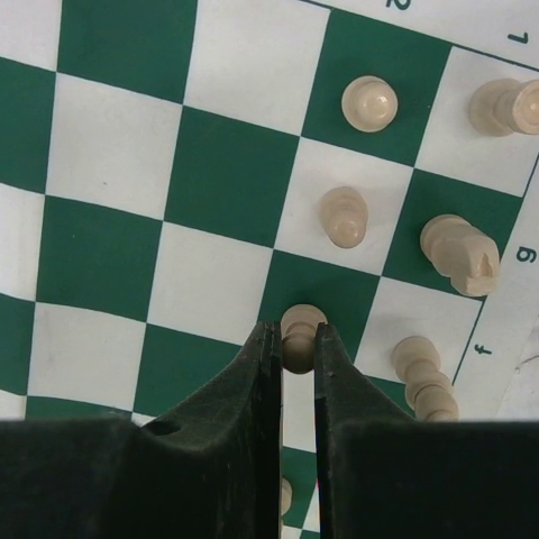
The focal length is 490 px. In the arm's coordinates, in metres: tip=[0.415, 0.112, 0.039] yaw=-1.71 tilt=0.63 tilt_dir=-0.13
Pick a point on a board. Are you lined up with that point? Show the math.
Board: at (99, 148)
Where the gripper would land if lowered vertically: (303, 314)
Error right in the image ~ -0.062 m
Error up in the image ~ 0.056 m
Image right, in the arm's axes = (cos(yaw), sin(yaw)) = (cos(-1.71), sin(-1.71)) = (-0.139, -0.990)
Image up, in the arm's axes = (-sin(yaw), cos(yaw)) = (0.990, -0.139)
Move = error right * image right + error up * image up = -0.062 * (-0.139, -0.990) + 0.056 * (0.990, -0.139) = (0.064, 0.054) m
Goal = tip + move = (0.415, 0.112) + (0.064, 0.054) = (0.479, 0.166) m
Distance to move = sqrt(0.064**2 + 0.054**2) = 0.084 m
Lined up (within 0.02 m)? 0.084 >= 0.02, so no
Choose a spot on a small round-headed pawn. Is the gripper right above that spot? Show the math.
Small round-headed pawn: at (370, 100)
Where the gripper would land if lowered vertically: (303, 314)
Error right in the image ~ 0.019 m
Error up in the image ~ 0.066 m
Image right, in the arm's axes = (cos(yaw), sin(yaw)) = (cos(-1.71), sin(-1.71)) = (-0.139, -0.990)
Image up, in the arm's axes = (-sin(yaw), cos(yaw)) = (0.990, -0.139)
Move = error right * image right + error up * image up = 0.019 * (-0.139, -0.990) + 0.066 * (0.990, -0.139) = (0.063, -0.028) m
Goal = tip + move = (0.415, 0.112) + (0.063, -0.028) = (0.478, 0.084) m
Distance to move = sqrt(0.063**2 + (-0.028)**2) = 0.069 m
Lined up (within 0.02 m)? 0.069 >= 0.02, so no
